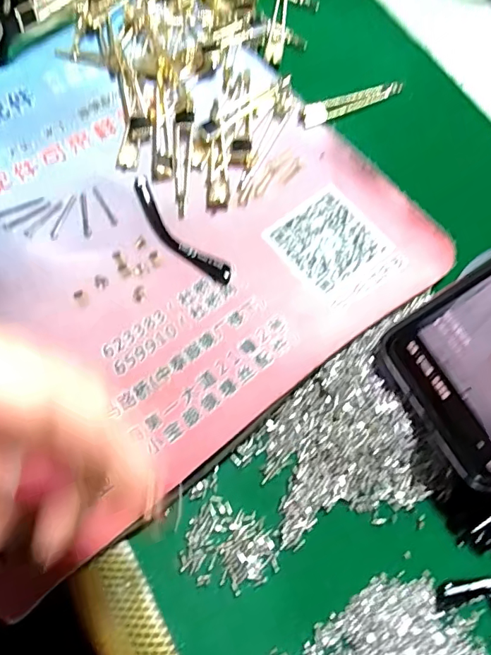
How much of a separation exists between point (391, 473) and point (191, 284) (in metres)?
0.13

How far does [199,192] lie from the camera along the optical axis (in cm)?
26.4

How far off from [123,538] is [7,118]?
9.05 inches

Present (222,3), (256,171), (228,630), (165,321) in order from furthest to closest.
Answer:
(222,3)
(256,171)
(165,321)
(228,630)

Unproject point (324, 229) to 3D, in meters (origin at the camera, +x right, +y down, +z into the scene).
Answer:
(0.042, -0.051, 0.257)

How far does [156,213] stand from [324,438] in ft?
0.47

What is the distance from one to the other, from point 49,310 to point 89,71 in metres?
0.15

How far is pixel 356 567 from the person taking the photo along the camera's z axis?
0.689 feet

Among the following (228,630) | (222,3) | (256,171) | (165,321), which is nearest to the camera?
(228,630)

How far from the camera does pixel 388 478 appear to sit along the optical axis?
219 mm

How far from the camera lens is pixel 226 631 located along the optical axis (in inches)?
7.98

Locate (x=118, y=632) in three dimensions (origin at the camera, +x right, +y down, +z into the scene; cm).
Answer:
(-5.2, 12.6, 20.3)

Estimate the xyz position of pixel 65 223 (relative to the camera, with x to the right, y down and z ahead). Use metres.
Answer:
(-0.092, -0.053, 0.251)

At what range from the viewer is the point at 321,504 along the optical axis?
8.52 inches

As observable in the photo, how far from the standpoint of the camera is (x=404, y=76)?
290 mm

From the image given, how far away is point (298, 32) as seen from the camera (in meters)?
0.30

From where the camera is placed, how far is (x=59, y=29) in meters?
0.29

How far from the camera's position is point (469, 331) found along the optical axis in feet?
0.66

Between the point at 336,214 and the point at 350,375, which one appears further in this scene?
the point at 336,214

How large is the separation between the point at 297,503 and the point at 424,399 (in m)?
0.07

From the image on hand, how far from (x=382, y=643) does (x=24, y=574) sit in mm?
159

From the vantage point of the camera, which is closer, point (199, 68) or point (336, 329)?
point (336, 329)
